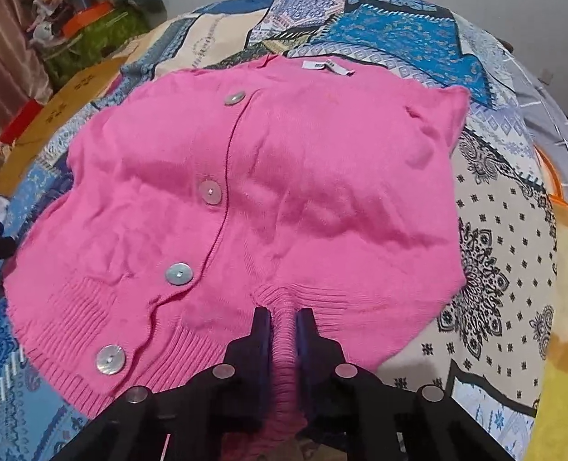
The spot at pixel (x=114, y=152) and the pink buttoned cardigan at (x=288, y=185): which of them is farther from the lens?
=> spot at pixel (x=114, y=152)
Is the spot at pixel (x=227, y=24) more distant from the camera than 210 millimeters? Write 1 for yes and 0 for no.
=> 1
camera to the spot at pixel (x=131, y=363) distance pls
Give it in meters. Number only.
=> 0.098
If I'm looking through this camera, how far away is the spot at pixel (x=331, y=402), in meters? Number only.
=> 0.065
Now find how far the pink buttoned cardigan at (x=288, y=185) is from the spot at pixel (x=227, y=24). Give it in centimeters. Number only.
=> 54.2
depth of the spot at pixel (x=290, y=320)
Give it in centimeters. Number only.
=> 11.4
